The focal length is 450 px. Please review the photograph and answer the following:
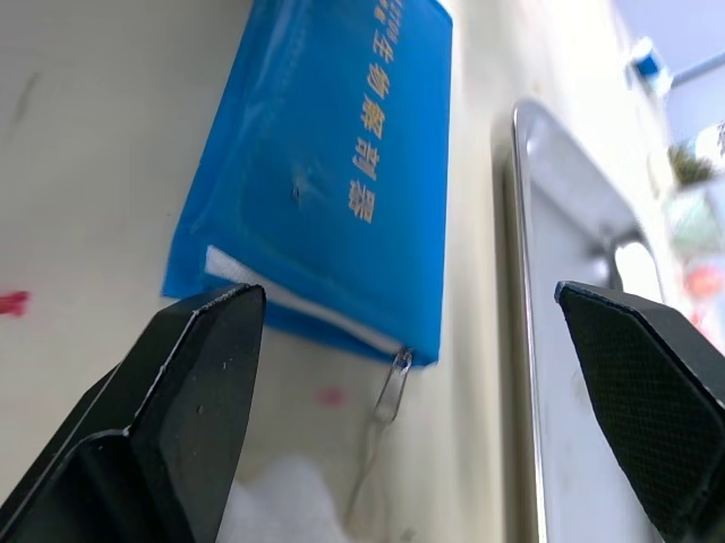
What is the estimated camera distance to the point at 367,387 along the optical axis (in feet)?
0.456

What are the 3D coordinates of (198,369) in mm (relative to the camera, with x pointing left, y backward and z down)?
(24, -65, 15)

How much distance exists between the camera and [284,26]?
134 mm

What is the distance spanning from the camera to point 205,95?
127mm

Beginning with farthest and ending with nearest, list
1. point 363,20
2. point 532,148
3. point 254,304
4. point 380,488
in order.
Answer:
point 532,148 → point 363,20 → point 380,488 → point 254,304

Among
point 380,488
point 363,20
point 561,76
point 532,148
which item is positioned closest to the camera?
point 380,488

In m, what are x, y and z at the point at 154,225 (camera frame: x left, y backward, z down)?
(0.051, -0.108, -0.010)

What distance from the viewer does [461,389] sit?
17.1 cm

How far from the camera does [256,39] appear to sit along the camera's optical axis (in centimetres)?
13.5

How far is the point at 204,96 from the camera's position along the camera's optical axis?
12.7 cm

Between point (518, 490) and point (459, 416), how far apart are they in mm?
44

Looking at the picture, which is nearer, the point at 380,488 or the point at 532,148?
the point at 380,488

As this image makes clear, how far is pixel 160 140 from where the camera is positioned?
0.114 m

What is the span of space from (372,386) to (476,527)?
0.069 m

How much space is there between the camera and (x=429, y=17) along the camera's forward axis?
0.206 metres

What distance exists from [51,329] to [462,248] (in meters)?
0.153

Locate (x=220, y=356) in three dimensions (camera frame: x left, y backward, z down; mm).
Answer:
(24, -74, 15)

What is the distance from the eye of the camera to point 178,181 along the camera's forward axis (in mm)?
115

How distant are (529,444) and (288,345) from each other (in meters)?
0.115

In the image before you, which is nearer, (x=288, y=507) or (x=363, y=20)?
(x=288, y=507)

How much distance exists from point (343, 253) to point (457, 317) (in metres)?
0.075

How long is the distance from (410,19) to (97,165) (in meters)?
0.148

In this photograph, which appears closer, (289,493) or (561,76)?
(289,493)
